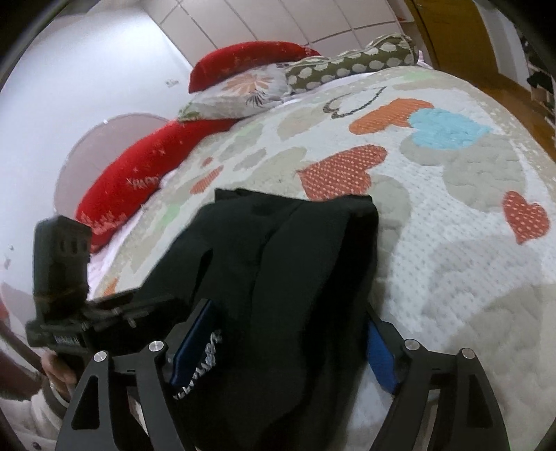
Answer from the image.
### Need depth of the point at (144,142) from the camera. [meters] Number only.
0.666

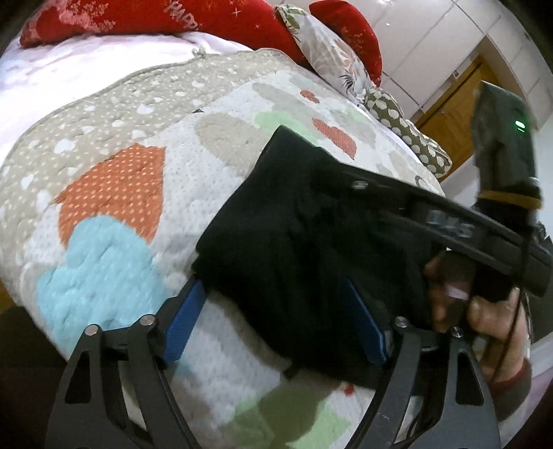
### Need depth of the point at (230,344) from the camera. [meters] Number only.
0.100

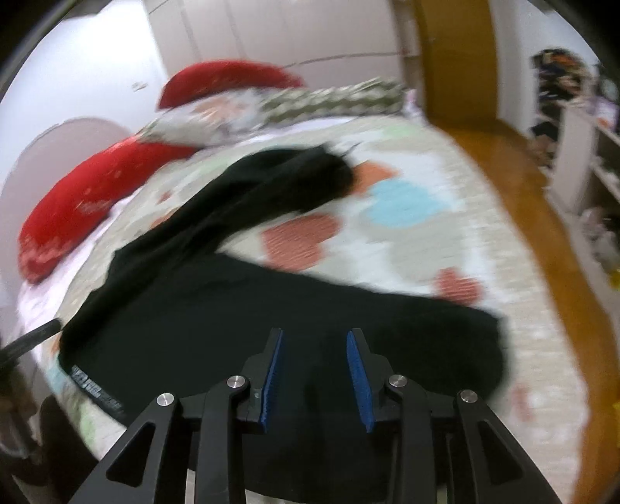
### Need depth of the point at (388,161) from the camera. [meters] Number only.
0.313

